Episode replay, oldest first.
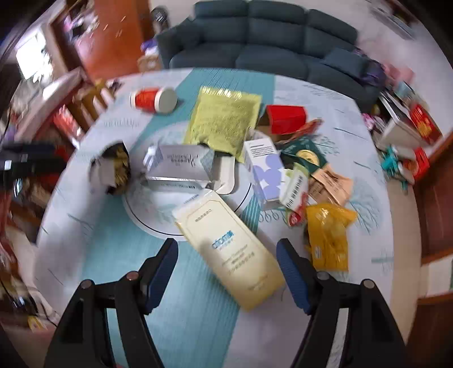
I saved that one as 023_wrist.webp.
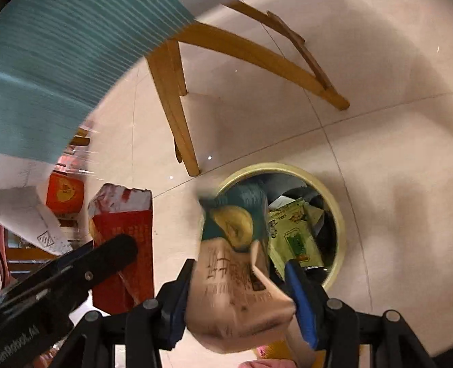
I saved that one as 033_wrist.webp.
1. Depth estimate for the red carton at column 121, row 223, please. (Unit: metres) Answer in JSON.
{"estimate_m": 0.111}
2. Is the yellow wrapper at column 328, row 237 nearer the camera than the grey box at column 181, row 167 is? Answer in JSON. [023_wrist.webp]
{"estimate": true}
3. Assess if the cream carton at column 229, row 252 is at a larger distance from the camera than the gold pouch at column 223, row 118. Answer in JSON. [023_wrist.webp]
{"estimate": false}
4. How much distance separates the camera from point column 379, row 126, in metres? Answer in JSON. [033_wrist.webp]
{"estimate_m": 0.433}
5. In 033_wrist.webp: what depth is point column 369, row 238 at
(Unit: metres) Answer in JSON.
{"estimate_m": 0.403}
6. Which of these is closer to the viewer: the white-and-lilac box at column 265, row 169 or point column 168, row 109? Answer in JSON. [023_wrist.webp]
{"estimate": "white-and-lilac box at column 265, row 169"}
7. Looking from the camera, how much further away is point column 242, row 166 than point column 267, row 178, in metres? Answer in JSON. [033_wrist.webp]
{"estimate_m": 0.248}
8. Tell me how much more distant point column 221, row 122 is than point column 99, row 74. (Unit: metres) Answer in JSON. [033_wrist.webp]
{"estimate_m": 0.562}
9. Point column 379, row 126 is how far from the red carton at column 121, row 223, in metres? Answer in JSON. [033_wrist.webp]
{"estimate_m": 0.596}
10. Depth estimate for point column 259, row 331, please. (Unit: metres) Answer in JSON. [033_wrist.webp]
{"estimate_m": 0.075}
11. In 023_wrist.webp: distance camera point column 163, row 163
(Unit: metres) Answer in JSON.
{"estimate_m": 0.215}
